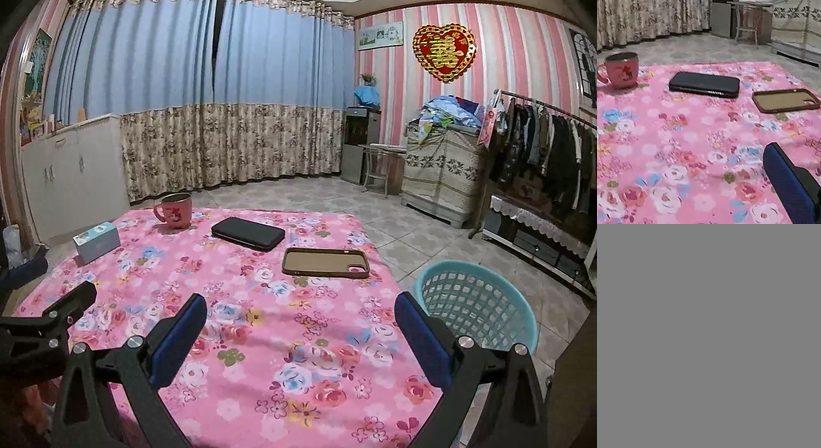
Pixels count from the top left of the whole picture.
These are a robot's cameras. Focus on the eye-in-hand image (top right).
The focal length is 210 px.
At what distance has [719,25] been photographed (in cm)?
292.7

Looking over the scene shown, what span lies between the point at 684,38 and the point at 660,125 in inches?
104.85

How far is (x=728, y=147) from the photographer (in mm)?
312

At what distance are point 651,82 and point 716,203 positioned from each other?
0.342 m

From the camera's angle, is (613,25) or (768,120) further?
(613,25)

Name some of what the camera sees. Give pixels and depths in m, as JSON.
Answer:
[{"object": "black flat case", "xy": [704, 84], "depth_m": 0.463}, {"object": "brown phone case", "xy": [786, 100], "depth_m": 0.441}, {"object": "pink mug", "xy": [620, 70], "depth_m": 0.423}, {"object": "pink floral tablecloth", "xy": [674, 143], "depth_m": 0.315}]

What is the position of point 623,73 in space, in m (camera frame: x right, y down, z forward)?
(-0.181, -0.080, 0.430)

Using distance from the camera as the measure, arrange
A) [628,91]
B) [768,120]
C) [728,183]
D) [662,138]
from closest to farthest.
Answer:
1. [728,183]
2. [662,138]
3. [768,120]
4. [628,91]

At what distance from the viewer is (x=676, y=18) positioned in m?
2.736

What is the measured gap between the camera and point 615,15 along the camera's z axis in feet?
6.979

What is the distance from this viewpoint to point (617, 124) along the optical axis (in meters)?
0.344

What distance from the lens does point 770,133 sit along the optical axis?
345 millimetres

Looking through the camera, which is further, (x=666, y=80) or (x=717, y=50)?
(x=717, y=50)

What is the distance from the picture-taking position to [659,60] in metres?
2.027

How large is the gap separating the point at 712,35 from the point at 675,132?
114.09 inches

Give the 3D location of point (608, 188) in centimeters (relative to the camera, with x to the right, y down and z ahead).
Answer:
(-11.7, 9.7, 22.8)

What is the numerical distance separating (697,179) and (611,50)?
244.7 cm

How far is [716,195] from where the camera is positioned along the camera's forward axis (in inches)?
9.40
